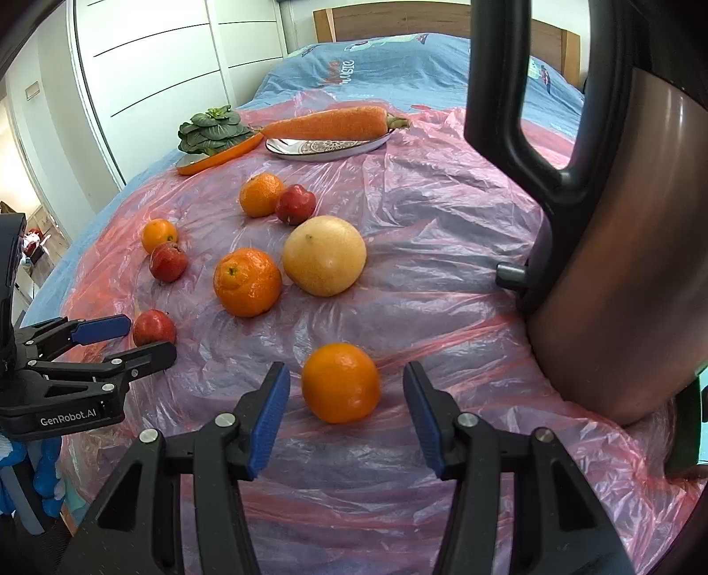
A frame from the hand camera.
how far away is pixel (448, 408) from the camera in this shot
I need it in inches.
3.2in
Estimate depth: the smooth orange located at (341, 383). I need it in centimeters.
11.1cm
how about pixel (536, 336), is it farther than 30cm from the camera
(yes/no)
no
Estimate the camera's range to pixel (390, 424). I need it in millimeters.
112mm
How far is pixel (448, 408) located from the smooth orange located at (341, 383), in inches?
1.8in
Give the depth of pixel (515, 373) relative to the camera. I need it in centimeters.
11.9cm
